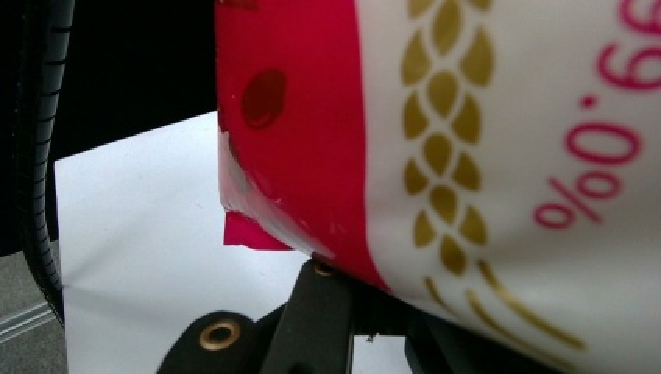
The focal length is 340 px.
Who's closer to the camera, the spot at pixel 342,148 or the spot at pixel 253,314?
the spot at pixel 342,148
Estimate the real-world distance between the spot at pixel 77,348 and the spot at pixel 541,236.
226 millimetres
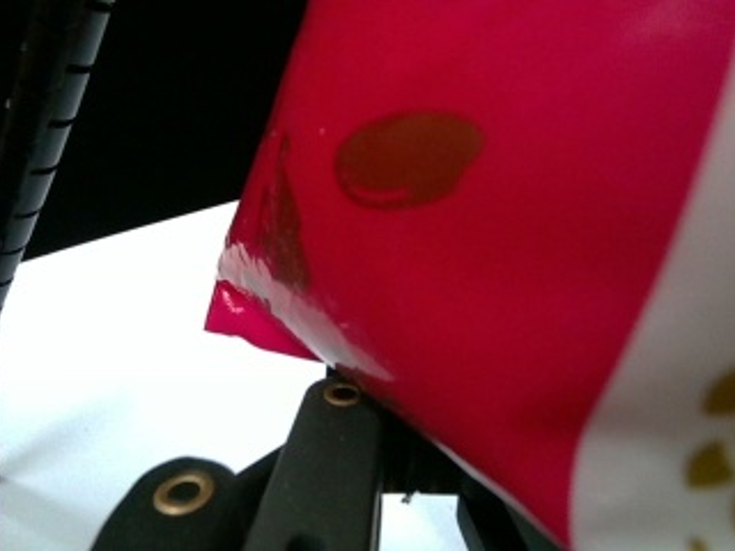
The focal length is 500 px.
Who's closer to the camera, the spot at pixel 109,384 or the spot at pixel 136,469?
the spot at pixel 136,469
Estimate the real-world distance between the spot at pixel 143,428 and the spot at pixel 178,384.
28 millimetres
